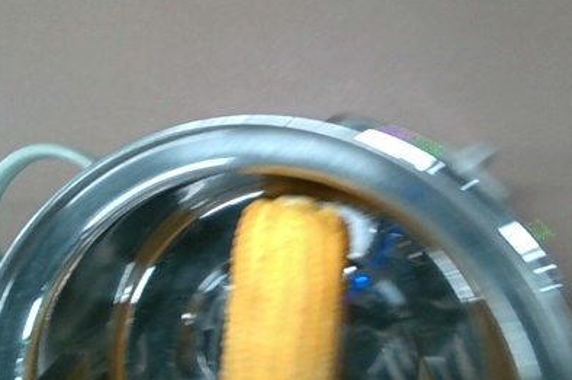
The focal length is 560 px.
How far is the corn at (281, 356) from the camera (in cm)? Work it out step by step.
Real span ≈ 5.1 cm
Edges: (223, 350), (335, 362)
Span in the image = √((335 − 223)² + (362 − 350)²) = 113 px
Depth = focal length × real span / span in the image = 560 × 5.1 / 113 = 25.3 cm
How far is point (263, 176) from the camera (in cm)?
24.9
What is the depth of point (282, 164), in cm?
20.9
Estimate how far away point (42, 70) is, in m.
0.38
